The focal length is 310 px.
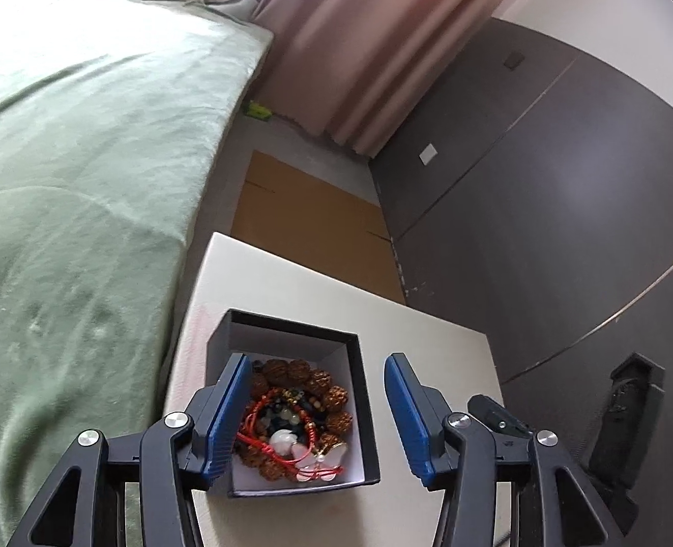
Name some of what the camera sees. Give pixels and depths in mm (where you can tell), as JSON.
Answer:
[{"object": "white table", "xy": [293, 291], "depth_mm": 300}, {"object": "black jewelry box", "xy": [367, 413], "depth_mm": 200}, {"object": "dark grey wardrobe", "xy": [567, 179], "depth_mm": 677}, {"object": "white butterfly pendant", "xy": [321, 464], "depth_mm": 179}, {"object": "green blanket", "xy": [34, 179]}]

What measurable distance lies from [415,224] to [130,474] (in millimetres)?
1257

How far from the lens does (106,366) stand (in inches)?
6.39

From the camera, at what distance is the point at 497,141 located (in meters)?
0.94

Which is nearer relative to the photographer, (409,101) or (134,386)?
(134,386)

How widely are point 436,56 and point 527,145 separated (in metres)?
0.71

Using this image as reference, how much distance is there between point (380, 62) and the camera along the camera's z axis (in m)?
1.21

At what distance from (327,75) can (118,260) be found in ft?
4.51

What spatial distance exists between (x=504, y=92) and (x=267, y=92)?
1069 millimetres

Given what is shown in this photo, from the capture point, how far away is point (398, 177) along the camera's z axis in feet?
4.67

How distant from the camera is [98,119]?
27.2cm

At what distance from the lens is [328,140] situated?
1.62 metres

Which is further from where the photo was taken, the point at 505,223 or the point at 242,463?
the point at 505,223

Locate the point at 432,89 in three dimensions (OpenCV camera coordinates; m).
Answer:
(0.504, -0.939, 1.359)

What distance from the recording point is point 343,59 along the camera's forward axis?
1.18m

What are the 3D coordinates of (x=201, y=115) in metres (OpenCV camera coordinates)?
(-0.199, -0.240, 0.398)

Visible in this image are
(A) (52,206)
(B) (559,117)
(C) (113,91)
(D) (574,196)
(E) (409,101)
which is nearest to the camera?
(A) (52,206)

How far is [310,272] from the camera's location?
327mm
